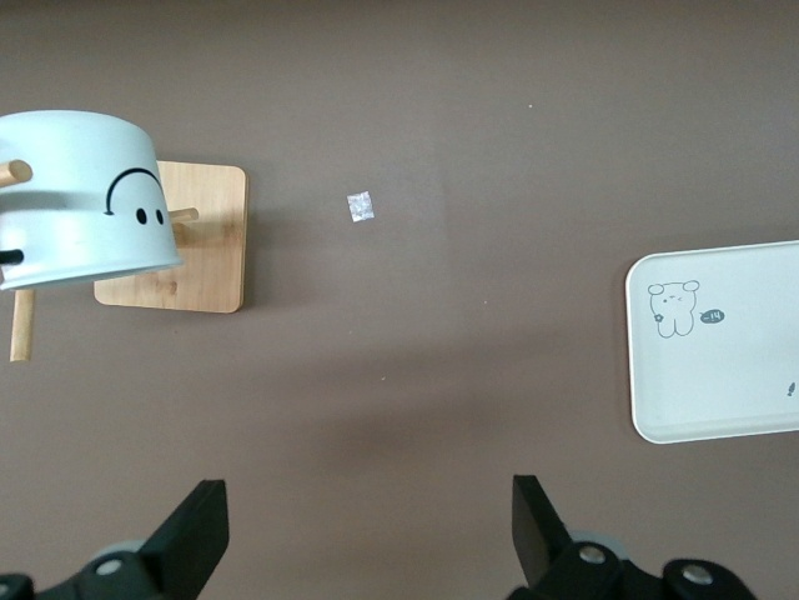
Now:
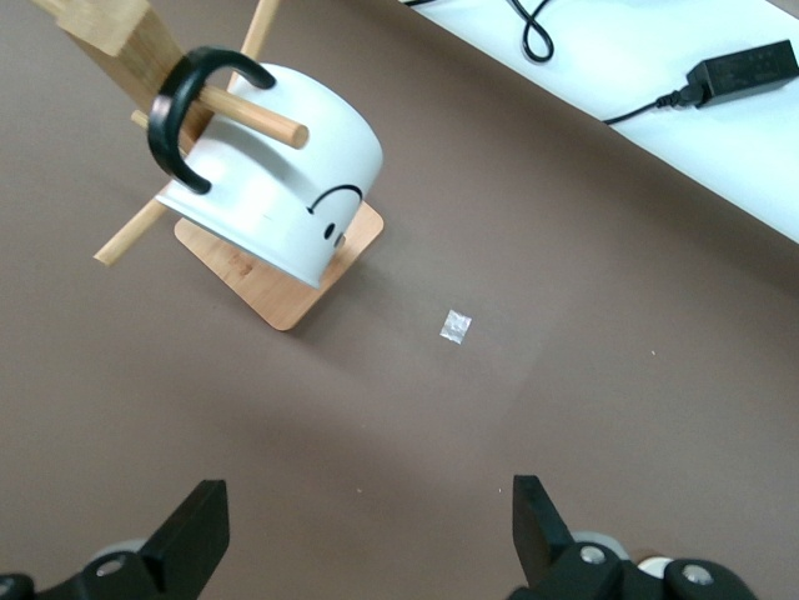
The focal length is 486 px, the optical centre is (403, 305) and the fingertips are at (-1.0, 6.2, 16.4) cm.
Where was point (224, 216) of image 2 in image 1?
[50, 265]
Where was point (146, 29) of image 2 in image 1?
out of view
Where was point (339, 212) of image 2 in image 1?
[136, 197]
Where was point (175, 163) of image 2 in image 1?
out of view
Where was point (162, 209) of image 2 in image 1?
[26, 292]
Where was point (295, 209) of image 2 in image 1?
[96, 220]
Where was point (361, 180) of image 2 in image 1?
[132, 160]
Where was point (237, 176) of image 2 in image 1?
[34, 230]
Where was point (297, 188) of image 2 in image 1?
[83, 204]
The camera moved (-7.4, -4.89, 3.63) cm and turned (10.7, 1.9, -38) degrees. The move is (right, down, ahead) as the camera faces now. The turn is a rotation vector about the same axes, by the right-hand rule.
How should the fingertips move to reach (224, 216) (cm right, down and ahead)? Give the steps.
Same point in image 1: (50, 265)
Lens distortion: small
Without the rotation = (50, 265) rotated by (-10.7, -1.9, 38) degrees = (111, 139)
Shift in x = 111 - 224 = -113 px
Pixels from centre = 111 - 403 = -292 px
Depth = (focal length × move right - pixels from centre × move ahead) / shift = (486 × (-7.4) - (-292) × 3.63) / (-113) = (-3596.4 - (-1059.96)) / (-113) = -2536.44 / (-113) = 22.4 cm
Right of the camera = (x - centre x) × depth / focal length = (224 - 403) × 22.4 / 486 = -8.3 cm
Down from the camera = (y - centre y) × depth / focal length = (216 - 305) × 22.4 / 486 = -4.1 cm
Offset = (right, down, depth) - fingertips = (-8.3, -4.1, 22.4) - (-1.0, 6.2, 16.4) = (-7.3, -10.3, 6.0) cm
Would closing now pinch that exact spot? no
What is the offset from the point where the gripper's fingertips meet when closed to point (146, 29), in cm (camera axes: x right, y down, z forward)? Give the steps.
Same point in image 1: out of view, so can't triangulate
Depth by eye ≈ 18.3 cm
Right of the camera ≈ -9.8 cm
Down from the camera ≈ -10.5 cm
Offset = (right, down, depth) - fingertips = (-9.8, -10.5, 18.3) - (-1.0, 6.2, 16.4) = (-8.8, -16.7, 1.9) cm
Would closing now pinch that exact spot? no
